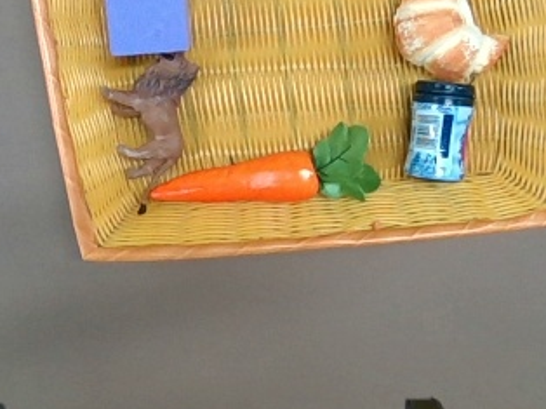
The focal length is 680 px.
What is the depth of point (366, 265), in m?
0.587
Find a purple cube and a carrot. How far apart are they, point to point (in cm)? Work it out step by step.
Purple cube: pixel (148, 2), depth ≈ 50.1 cm
Carrot: pixel (332, 171), depth ≈ 54.9 cm
Offset in the image plane ≈ 19.0 cm
Depth offset = 54.9 - 50.1 = 4.8 cm
Straight-line distance = sqrt(offset in the image plane^2 + depth offset^2) = sqrt(19.0^2 + 4.8^2) = 19.6 cm
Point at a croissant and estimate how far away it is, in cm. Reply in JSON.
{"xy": [442, 40], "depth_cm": 51.7}
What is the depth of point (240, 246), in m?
0.529
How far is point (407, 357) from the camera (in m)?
0.595
